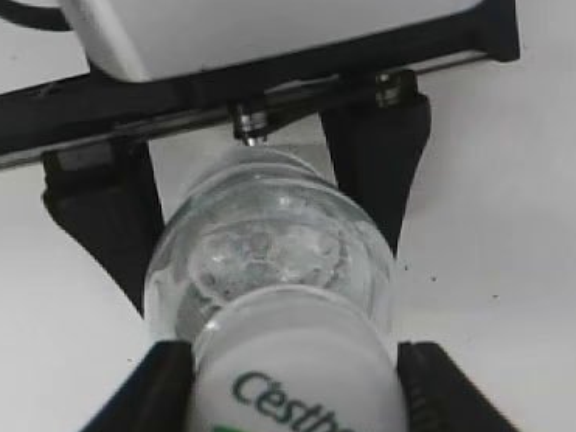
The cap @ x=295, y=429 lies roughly 1.8 cm from the fingertips.
